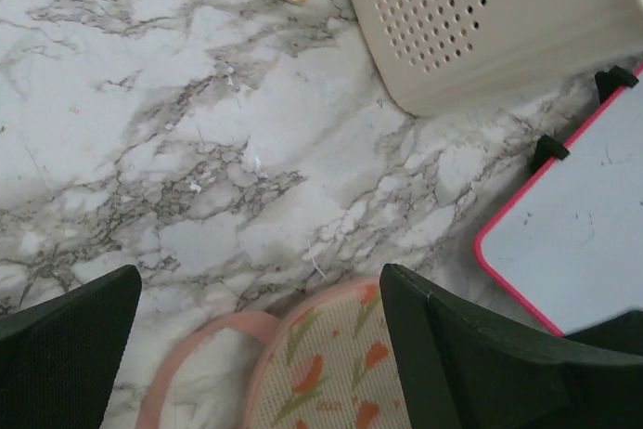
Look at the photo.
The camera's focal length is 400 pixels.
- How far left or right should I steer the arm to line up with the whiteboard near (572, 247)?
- 28.1 cm right, roughly.
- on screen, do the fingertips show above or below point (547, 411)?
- In the picture, the fingertips are above point (547, 411).
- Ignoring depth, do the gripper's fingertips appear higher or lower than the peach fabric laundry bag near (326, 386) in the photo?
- The gripper's fingertips are higher in the photo.
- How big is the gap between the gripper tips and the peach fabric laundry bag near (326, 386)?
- About 17.3 cm from the peach fabric laundry bag near (326, 386).
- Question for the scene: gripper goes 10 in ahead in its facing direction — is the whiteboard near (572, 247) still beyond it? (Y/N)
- N
